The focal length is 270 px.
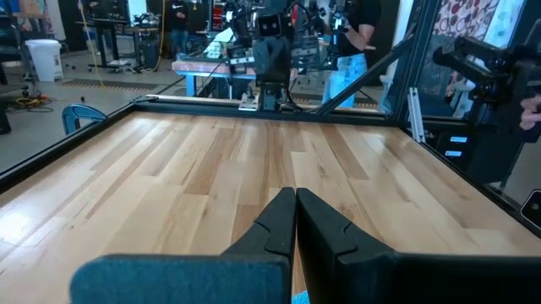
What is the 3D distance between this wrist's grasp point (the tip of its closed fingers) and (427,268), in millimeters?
75

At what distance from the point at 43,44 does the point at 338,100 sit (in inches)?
197.10

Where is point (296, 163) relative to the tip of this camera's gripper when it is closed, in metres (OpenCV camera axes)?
(0.034, -0.002, 0.404)

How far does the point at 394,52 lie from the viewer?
2.211 feet

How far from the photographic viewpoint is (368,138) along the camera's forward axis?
2.162 feet

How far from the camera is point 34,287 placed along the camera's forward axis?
0.25 meters

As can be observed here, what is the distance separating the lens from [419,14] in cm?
64.2

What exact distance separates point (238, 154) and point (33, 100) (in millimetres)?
4159

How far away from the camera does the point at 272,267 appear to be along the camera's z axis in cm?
3.6

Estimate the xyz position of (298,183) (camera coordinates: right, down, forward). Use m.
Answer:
(0.043, 0.048, 0.448)

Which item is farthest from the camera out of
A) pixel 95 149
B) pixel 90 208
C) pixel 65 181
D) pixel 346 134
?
pixel 346 134

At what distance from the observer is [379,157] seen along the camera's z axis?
0.56 metres

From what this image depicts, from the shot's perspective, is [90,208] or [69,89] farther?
[69,89]

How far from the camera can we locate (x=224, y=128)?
25.93 inches

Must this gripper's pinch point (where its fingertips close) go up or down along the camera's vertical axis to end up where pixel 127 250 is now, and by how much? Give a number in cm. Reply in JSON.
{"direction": "down", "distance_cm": 8.5}

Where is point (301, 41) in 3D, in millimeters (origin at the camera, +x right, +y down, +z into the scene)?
(58, -226, 548)

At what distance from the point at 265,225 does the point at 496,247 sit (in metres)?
0.40

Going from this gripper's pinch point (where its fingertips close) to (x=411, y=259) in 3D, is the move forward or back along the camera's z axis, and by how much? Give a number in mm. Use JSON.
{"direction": "back", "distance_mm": 72}

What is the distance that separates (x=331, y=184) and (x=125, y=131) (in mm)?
455

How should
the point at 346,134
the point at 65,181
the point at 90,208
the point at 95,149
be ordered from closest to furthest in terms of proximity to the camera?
the point at 90,208 < the point at 65,181 < the point at 95,149 < the point at 346,134

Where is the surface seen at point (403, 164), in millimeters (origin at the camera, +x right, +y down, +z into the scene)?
(263, 20, 546)

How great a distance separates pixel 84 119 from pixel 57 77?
4.77m

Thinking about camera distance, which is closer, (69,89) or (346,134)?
(346,134)

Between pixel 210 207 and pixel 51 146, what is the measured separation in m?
0.33

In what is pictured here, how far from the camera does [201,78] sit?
1888 mm

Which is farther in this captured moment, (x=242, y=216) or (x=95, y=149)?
(x=95, y=149)

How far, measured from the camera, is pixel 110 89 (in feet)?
13.68
